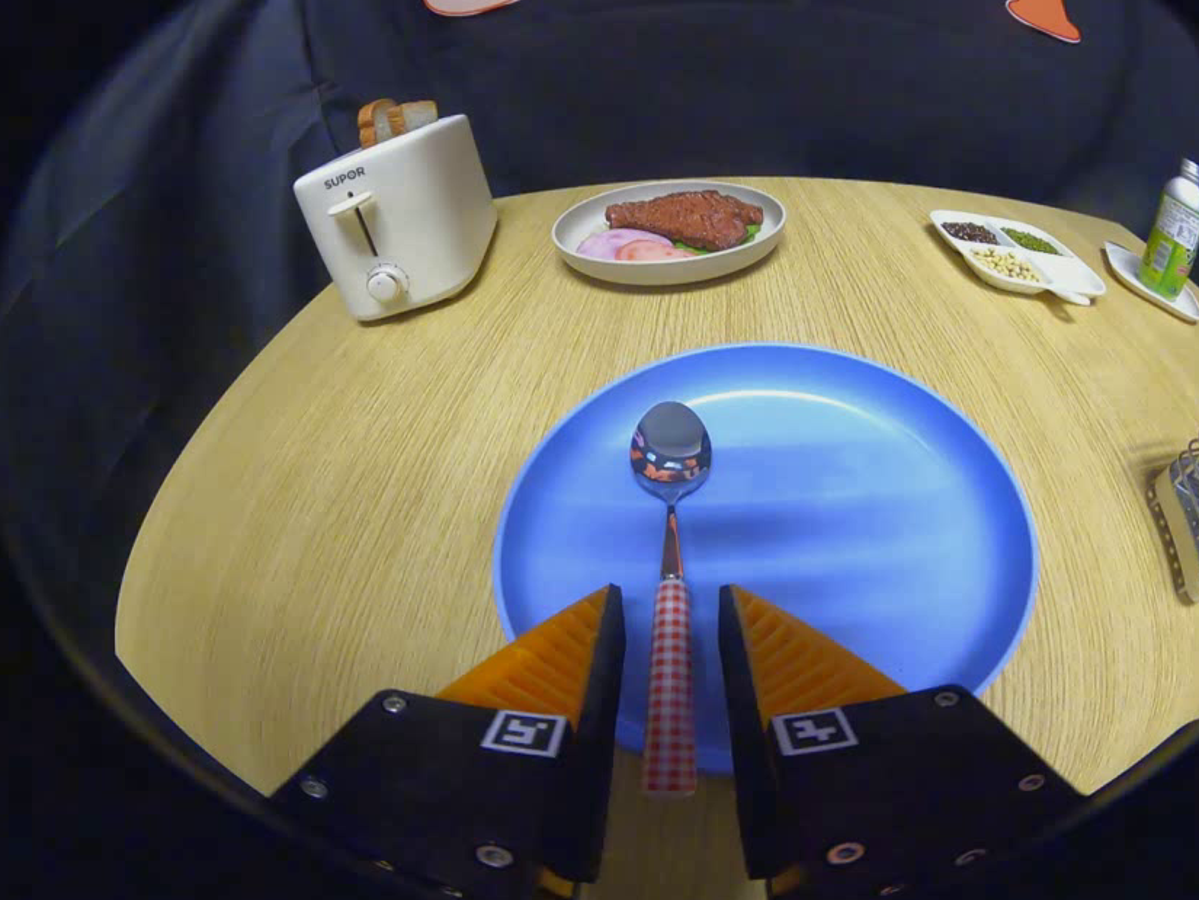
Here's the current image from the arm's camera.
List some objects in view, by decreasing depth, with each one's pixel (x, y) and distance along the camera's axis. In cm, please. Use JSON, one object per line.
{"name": "white divided plate", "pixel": [586, 218], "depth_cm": 42.7}
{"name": "cooked meat", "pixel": [708, 220], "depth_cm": 37.9}
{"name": "white toaster", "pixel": [406, 221], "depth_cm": 29.9}
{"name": "bread slice", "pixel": [372, 121], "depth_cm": 28.7}
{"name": "spoon with checkered handle", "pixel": [670, 450], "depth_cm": 20.4}
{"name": "blue plate", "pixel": [842, 492], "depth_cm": 19.2}

